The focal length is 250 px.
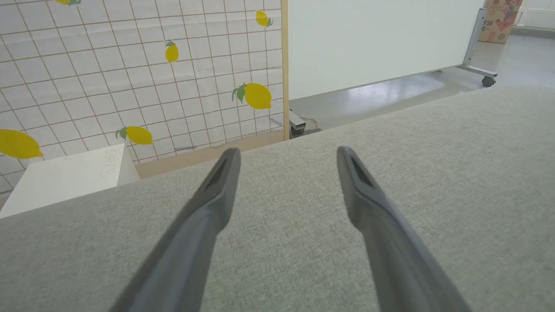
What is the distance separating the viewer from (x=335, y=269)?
0.446ft

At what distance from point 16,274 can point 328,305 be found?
0.592ft

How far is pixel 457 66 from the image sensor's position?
1.34 metres

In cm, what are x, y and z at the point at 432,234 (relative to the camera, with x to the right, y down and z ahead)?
(9.4, 4.7, 15.0)

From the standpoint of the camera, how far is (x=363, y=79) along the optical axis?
43.62 inches

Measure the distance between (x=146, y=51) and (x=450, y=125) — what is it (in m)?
0.62

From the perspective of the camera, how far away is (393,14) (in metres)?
0.98

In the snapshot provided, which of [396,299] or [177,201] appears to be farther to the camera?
[177,201]

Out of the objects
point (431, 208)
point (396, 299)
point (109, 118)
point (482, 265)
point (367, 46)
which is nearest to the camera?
point (396, 299)

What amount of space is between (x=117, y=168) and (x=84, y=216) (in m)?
0.46

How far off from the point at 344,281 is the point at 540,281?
102mm

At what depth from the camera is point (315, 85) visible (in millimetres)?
1022

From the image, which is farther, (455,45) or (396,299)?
(455,45)

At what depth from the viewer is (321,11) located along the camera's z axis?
85.4 centimetres

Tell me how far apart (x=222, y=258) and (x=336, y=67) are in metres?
1.01

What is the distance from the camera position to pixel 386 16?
97.4cm

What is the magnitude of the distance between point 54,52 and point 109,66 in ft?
0.34

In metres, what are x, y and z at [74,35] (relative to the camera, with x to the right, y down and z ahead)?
(-0.428, -0.254, 0.487)

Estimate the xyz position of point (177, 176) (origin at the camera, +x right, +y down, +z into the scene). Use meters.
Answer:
(-0.087, 0.018, 0.216)

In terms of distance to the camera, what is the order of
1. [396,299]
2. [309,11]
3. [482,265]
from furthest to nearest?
[309,11] > [482,265] > [396,299]

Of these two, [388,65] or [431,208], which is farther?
[388,65]

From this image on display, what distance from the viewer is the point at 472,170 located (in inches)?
7.79

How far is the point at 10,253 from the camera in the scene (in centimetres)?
15.5
